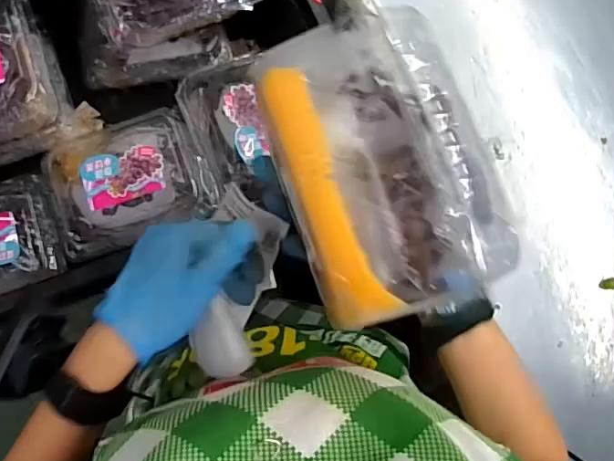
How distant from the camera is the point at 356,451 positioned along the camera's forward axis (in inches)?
9.28

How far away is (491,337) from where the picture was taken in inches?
15.66

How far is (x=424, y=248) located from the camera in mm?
282

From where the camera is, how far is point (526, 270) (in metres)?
0.58

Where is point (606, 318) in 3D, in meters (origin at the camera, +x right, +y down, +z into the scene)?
(0.358, 0.101, 0.591)

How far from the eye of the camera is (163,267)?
31.4 centimetres

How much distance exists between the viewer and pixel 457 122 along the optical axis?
0.942 ft

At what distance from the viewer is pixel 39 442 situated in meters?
0.30

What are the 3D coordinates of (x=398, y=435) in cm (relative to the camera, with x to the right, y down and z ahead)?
(4.4, 9.1, 24.1)

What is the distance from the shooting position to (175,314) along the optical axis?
0.30m

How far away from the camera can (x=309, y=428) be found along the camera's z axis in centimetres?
24.9
